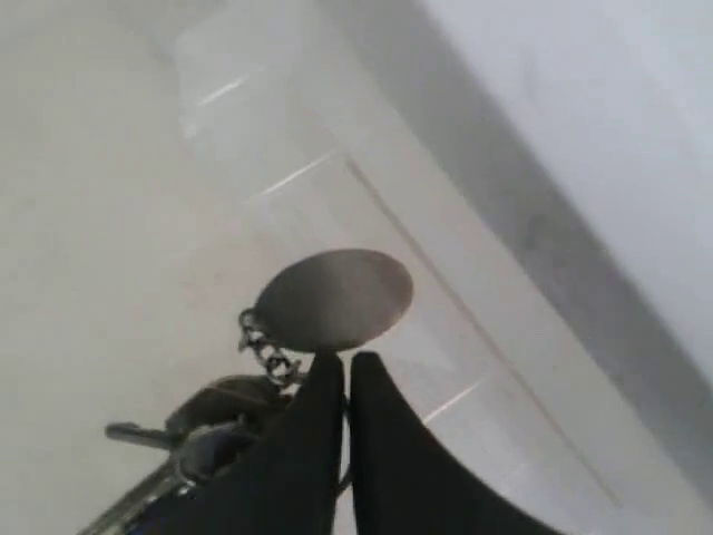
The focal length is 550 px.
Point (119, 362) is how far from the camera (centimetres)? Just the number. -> 26.4
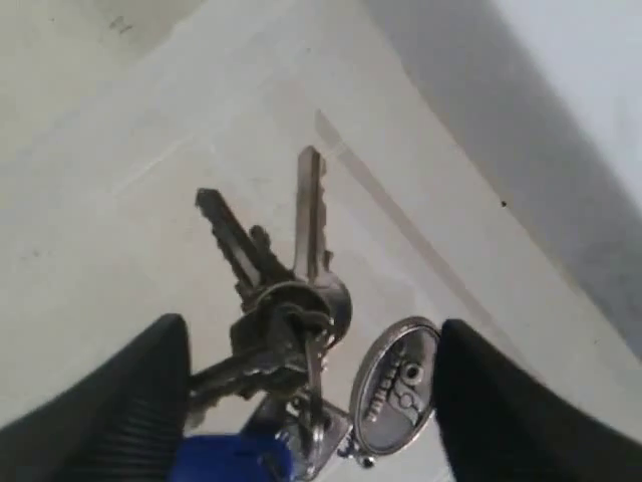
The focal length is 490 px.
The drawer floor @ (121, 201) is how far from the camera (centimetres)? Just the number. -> 25.9
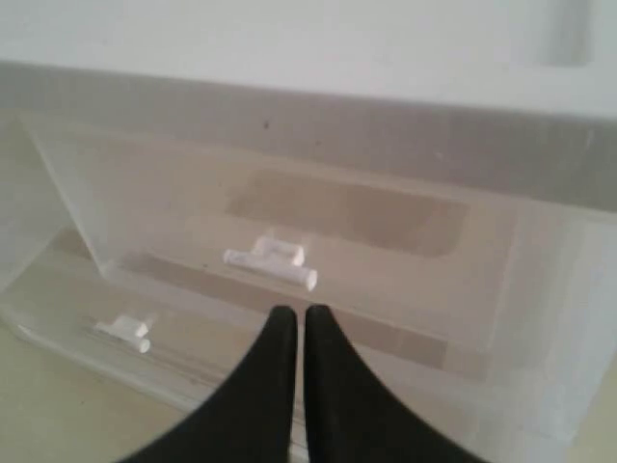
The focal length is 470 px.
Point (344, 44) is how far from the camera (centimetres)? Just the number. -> 12.6
